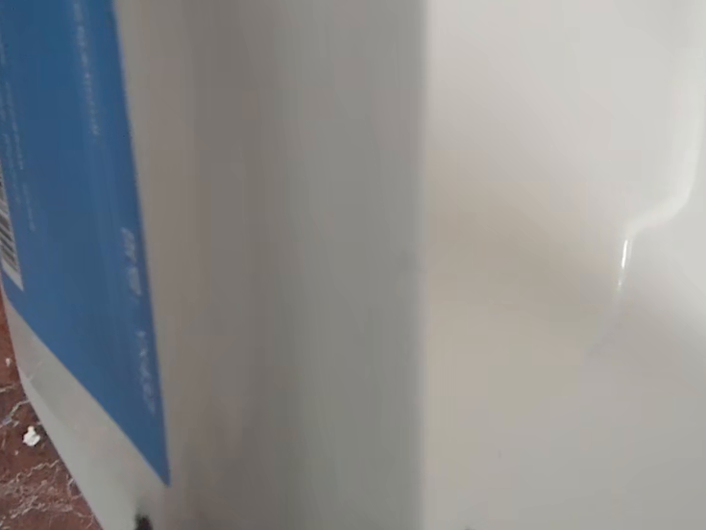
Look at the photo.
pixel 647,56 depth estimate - 9.7 inches
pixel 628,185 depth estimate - 10.4 inches
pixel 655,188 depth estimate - 10.7 inches
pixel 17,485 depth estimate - 8.3 inches
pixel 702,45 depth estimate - 9.9 inches
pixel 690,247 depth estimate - 10.8 inches
